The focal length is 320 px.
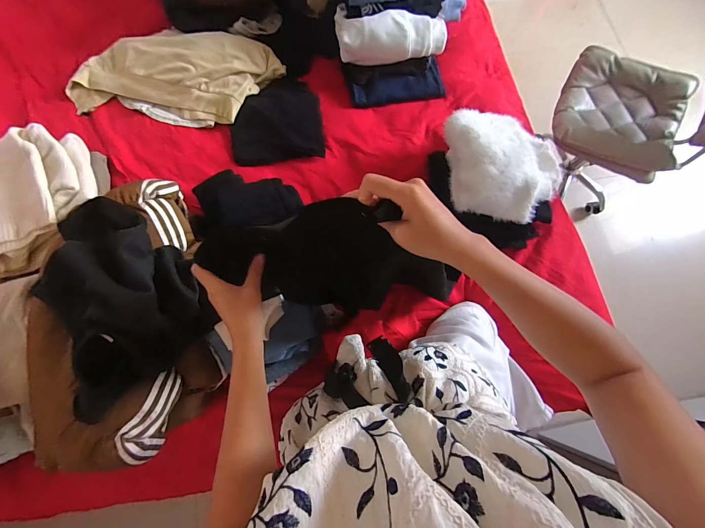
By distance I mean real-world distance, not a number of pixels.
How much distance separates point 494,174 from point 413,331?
0.412 metres

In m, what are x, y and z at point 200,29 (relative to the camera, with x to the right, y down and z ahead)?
(-0.414, -0.642, 0.879)

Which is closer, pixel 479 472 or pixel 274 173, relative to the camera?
pixel 479 472

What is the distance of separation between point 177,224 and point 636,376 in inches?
28.11

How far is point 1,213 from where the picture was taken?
71.1 cm

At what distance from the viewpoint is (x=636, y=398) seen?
0.257 meters

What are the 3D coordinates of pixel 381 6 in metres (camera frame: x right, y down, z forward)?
(0.077, -0.693, 0.867)

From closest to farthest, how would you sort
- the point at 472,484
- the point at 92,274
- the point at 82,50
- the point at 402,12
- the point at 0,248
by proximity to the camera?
the point at 472,484
the point at 92,274
the point at 0,248
the point at 402,12
the point at 82,50

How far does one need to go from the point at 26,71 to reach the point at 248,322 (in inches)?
46.28

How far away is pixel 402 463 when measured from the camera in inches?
8.06

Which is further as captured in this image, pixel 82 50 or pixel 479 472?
pixel 82 50

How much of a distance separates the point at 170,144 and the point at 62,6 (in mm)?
594

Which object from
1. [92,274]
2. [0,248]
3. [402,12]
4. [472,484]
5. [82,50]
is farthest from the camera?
[82,50]

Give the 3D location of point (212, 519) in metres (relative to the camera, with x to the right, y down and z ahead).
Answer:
(-0.140, 0.255, 0.321)

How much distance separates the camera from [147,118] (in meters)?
0.910

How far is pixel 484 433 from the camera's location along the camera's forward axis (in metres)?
0.242

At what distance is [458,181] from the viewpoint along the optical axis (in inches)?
31.54

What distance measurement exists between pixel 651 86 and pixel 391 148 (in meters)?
0.995

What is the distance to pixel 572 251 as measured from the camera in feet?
2.825

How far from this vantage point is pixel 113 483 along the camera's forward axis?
2.400 feet

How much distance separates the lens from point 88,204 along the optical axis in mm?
549

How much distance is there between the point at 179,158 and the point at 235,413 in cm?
77.9

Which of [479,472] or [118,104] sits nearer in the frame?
[479,472]
